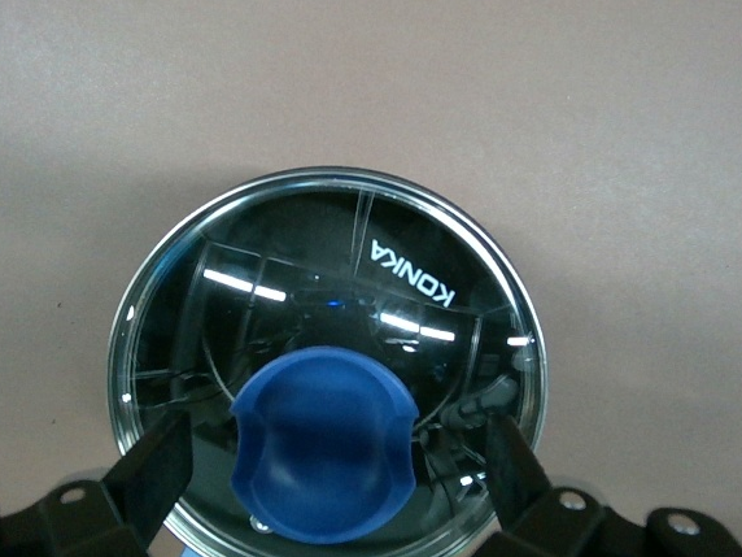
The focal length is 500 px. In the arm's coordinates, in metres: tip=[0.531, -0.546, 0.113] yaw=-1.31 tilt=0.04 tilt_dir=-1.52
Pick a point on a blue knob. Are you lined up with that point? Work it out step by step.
Blue knob: pixel (324, 444)
Spot straight below the gripper: (339, 443)
Error right in the image ≈ -0.004 m
Error up in the image ≈ 0.007 m
Image right, in the arm's axes = (cos(yaw), sin(yaw)) = (cos(-1.31), sin(-1.31)) = (0.258, -0.966)
Image up, in the arm's axes = (-sin(yaw), cos(yaw)) = (0.966, 0.258)
Move = error right · image right + error up · image up = -0.004 · (0.258, -0.966) + 0.007 · (0.966, 0.258) = (0.006, 0.006) m
New position = tip + move = (0.531, -0.546) + (0.006, 0.006) = (0.537, -0.540) m
Distance to move = √(0.006² + 0.006²) = 0.008 m
Lined up (within 0.02 m)? 0.008 < 0.02, so yes
